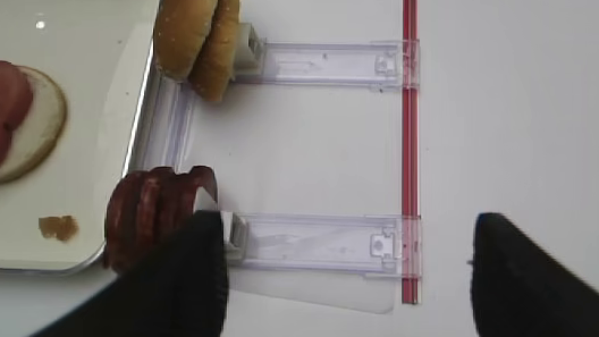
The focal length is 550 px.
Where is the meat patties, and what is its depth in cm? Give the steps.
Pixel: (149, 210)
Edge pixels: (105, 240), (198, 166)
Size in the image = sqrt((198 - 105)^2 + (240 - 166)^2) = 119 px
Physical size ≈ 6.4 cm
Distance = focal length * physical size / size in the image = 550 * 6.4 / 119 = 29.6 cm
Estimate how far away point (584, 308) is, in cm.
8.1
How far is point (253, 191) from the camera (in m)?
0.371
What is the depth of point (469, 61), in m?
0.405
